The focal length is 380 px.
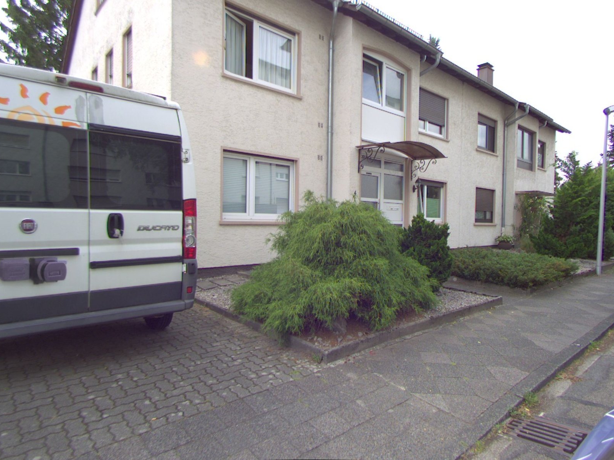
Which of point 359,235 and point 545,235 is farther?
point 545,235

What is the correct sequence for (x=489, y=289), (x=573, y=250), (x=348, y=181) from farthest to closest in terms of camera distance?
1. (x=573, y=250)
2. (x=348, y=181)
3. (x=489, y=289)

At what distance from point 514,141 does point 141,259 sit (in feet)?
53.4

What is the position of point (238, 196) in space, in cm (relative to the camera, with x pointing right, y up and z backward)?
(-142, 67, -788)

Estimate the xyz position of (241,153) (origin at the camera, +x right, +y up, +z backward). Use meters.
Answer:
(-1.33, 1.51, -7.77)

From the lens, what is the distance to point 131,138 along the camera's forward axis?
3.58 metres

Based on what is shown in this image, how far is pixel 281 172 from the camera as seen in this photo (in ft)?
28.1

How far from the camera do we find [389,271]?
182 inches

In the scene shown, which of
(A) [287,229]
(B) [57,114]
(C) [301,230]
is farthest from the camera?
(A) [287,229]

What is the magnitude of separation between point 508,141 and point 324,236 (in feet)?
47.7

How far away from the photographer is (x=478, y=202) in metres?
14.5

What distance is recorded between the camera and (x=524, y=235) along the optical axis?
15.5m

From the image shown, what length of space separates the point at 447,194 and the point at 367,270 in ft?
31.6

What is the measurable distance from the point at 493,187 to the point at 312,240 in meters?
13.2

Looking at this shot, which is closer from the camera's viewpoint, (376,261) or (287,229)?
(376,261)

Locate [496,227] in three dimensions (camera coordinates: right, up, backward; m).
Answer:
(7.77, 0.10, -15.50)

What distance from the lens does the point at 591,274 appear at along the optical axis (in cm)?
1009

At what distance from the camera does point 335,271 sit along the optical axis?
4.43 metres

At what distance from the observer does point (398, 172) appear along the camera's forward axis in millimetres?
10120

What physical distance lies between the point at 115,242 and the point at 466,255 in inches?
294

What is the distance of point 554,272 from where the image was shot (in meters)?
7.70

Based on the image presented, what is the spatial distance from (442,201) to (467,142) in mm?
2493

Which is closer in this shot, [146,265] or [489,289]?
[146,265]
